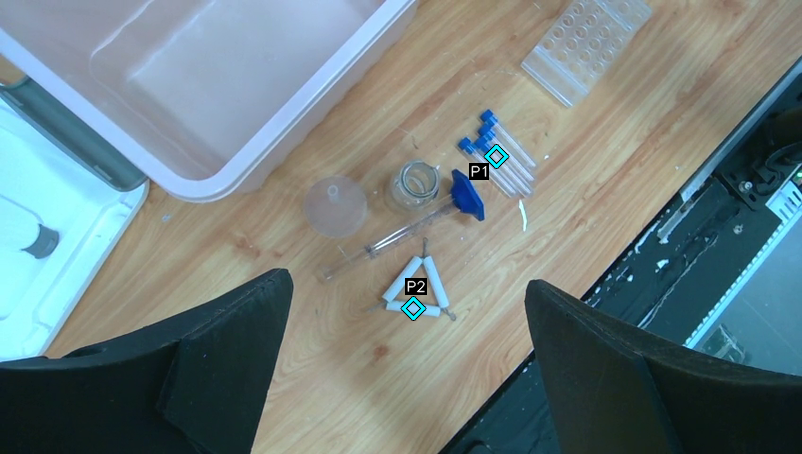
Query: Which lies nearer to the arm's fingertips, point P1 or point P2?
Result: point P2
